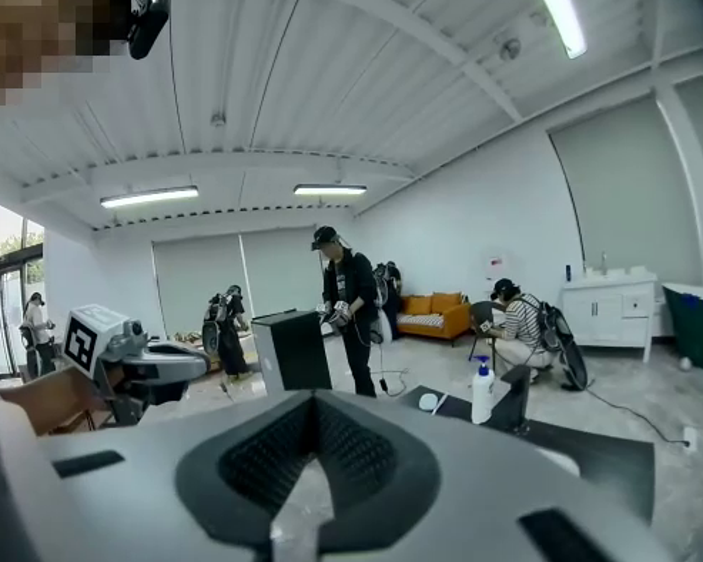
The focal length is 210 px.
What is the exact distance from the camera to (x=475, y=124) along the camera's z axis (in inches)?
91.31

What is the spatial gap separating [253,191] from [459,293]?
3623 mm

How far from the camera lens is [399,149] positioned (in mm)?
2781

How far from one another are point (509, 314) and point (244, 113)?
290.2 centimetres

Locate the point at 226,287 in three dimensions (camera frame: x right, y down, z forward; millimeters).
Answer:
(-2382, 120, 3672)

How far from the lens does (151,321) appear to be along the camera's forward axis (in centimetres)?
279.5

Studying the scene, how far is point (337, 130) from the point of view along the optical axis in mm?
2112

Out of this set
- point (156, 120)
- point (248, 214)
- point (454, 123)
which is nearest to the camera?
point (156, 120)

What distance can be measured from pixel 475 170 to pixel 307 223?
3.288m

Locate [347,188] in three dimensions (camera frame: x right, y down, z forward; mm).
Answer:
(-38, -1322, 2978)

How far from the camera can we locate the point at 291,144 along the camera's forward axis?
2169 mm

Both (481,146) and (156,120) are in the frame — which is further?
(481,146)

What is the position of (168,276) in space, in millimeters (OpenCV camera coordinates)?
(-3285, -103, 3074)

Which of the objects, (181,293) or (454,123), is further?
(181,293)

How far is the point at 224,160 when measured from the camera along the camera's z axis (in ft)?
6.285

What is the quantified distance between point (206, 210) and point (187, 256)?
0.936 metres

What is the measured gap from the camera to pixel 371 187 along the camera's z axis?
403.3 centimetres

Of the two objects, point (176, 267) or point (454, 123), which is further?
point (176, 267)

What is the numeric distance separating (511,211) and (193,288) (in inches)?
202.61

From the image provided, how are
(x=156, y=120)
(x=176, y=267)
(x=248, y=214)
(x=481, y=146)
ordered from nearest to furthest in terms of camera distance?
1. (x=156, y=120)
2. (x=481, y=146)
3. (x=176, y=267)
4. (x=248, y=214)

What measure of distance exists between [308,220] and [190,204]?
2411 millimetres

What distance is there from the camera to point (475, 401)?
54.1 cm

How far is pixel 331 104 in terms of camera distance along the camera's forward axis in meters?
1.690
